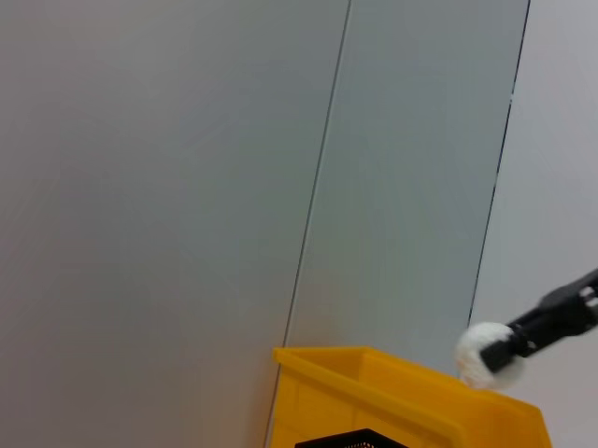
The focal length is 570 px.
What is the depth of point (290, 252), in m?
0.529
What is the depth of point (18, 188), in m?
0.346
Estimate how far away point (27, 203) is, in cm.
35.2
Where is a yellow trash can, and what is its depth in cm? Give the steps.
Location: (334, 391)
Edge pixels: (277, 397), (509, 397)
Size in pixels = 509 - 277 = 232 px
Real size ≈ 20.1 cm
Distance = focal length · real size / size in pixels = 570 · 20.1 / 232 = 49.4 cm
